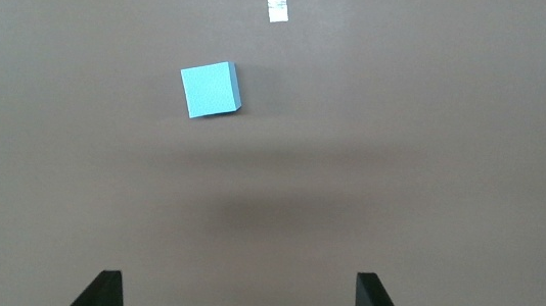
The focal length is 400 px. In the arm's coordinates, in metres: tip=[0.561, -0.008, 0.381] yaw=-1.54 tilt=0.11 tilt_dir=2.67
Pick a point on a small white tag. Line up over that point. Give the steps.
Small white tag: pixel (277, 6)
Going straight down, the gripper lands at: (272, 125)
Error right in the picture ≈ 0.009 m
Error up in the picture ≈ 0.156 m
Picture right, in the arm's axes = (cos(yaw), sin(yaw)) = (cos(-1.54), sin(-1.54)) = (0.031, -1.000)
Picture up, in the arm's axes = (-sin(yaw), cos(yaw)) = (1.000, 0.031)
Move = error right × picture right + error up × picture up = 0.009 × (0.031, -1.000) + 0.156 × (1.000, 0.031) = (0.156, -0.004) m
Target = tip + move = (0.561, -0.008) + (0.156, -0.004) = (0.717, -0.012) m
Length of the move = √(0.156² + (-0.004)²) = 0.156 m
Lined up before moving (within 0.02 m)? 0.156 ≥ 0.02, so no
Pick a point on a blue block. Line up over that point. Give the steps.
Blue block: pixel (212, 88)
Going straight down, the gripper lands at: (272, 125)
Error right in the picture ≈ -0.071 m
Error up in the picture ≈ 0.056 m
Picture right, in the arm's axes = (cos(yaw), sin(yaw)) = (cos(-1.54), sin(-1.54)) = (0.031, -1.000)
Picture up, in the arm's axes = (-sin(yaw), cos(yaw)) = (1.000, 0.031)
Move = error right × picture right + error up × picture up = -0.071 × (0.031, -1.000) + 0.056 × (1.000, 0.031) = (0.054, 0.073) m
Target = tip + move = (0.561, -0.008) + (0.054, 0.073) = (0.615, 0.065) m
Length of the move = √(0.054² + 0.073²) = 0.091 m
Lined up before moving (within 0.02 m)? 0.091 ≥ 0.02, so no
